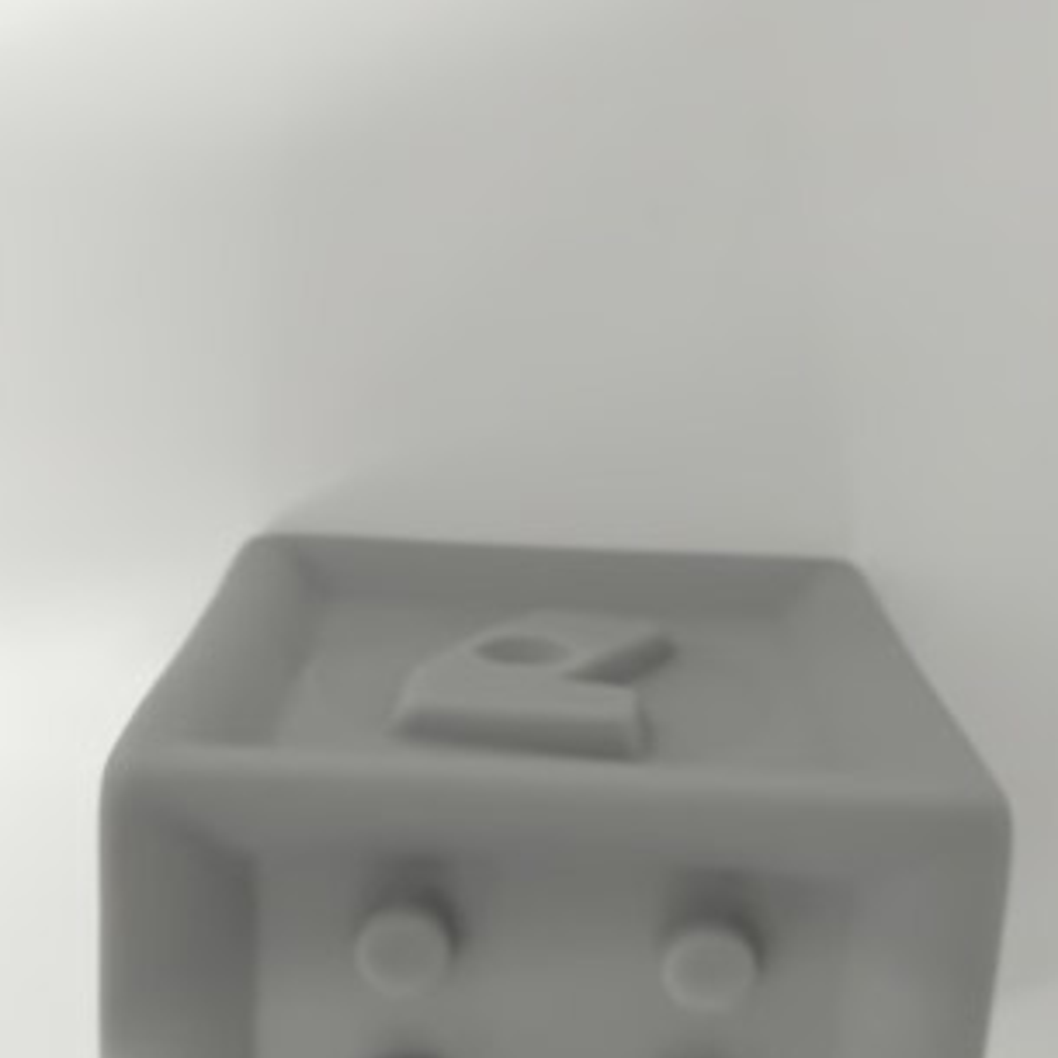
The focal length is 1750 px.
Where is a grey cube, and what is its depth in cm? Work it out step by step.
Location: (560, 1021)
Edge pixels: (102, 981), (993, 981)
Size in pixels = 993 - 102 = 891 px
Physical size ≈ 5.6 cm
Distance = focal length * physical size / size in pixels = 1750 * 5.6 / 891 = 11.0 cm
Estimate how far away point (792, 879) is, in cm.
11.0
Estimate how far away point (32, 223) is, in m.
0.15
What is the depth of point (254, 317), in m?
0.15
